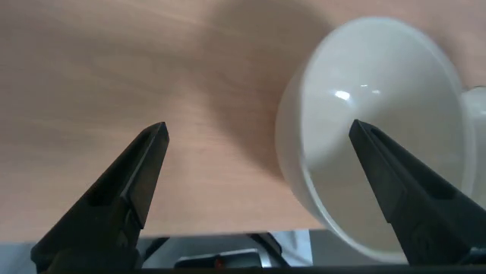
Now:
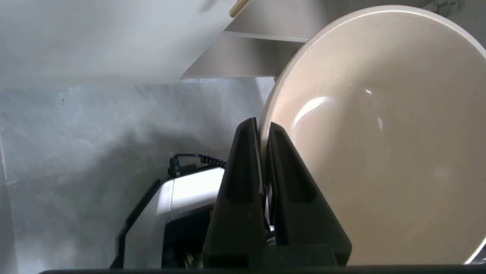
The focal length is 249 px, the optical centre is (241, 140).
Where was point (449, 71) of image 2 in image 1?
out of view
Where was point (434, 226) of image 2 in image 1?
out of view
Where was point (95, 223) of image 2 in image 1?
out of view
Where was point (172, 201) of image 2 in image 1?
out of view
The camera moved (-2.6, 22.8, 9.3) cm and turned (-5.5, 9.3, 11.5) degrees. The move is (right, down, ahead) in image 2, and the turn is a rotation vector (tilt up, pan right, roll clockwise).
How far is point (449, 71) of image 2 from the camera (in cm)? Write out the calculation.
Same point in image 1: out of view, so can't triangulate
Depth by eye ≈ 14.2 cm
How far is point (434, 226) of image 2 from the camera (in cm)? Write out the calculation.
Same point in image 1: out of view, so can't triangulate
Depth by eye ≈ 15.1 cm
